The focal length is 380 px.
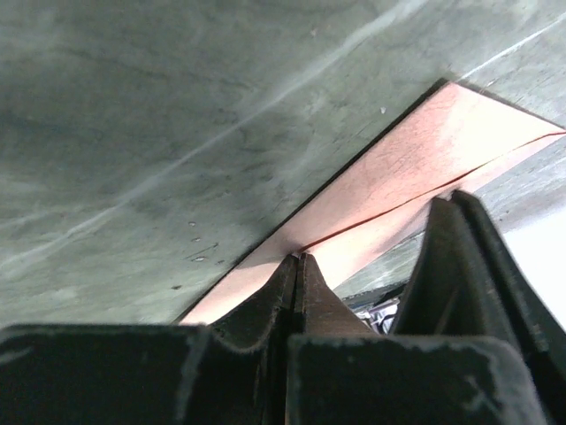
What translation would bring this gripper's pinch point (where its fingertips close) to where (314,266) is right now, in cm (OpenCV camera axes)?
(0.4, -0.1, -2.7)

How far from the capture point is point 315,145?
0.264ft

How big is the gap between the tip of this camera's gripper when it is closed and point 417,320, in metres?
0.06

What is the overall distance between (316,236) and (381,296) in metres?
0.42

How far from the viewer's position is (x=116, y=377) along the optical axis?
0.107ft

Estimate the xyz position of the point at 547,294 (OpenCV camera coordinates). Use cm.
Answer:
(52.5, 16.2, 70.9)

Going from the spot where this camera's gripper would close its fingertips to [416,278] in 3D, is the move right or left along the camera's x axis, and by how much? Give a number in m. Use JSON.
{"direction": "right", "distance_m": 0.054}

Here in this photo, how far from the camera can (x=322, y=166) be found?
9.0 cm

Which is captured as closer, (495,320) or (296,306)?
(296,306)

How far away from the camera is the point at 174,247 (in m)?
0.10

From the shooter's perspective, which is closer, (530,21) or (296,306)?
(530,21)

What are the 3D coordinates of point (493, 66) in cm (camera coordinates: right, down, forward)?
(4.6, -3.2, 7.9)

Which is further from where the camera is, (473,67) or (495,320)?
(495,320)

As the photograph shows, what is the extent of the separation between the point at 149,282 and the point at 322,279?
5.2cm

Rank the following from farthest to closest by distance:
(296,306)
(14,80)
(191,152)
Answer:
(296,306), (191,152), (14,80)

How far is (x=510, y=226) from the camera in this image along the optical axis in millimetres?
415

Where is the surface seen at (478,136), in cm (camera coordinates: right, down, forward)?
(6.1, -2.3, 11.3)

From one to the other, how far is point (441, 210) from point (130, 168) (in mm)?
127

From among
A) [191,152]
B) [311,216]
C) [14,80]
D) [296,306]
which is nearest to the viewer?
[14,80]

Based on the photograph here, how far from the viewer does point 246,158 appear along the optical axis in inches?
2.95

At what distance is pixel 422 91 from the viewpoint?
0.08 m

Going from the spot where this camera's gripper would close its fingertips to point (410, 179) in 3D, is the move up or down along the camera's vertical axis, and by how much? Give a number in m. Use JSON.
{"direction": "up", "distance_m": 0.029}

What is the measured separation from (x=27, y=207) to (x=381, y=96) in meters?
0.06

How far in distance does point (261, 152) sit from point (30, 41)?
41 mm

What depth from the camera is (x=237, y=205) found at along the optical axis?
0.303ft

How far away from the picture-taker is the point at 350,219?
0.14 meters
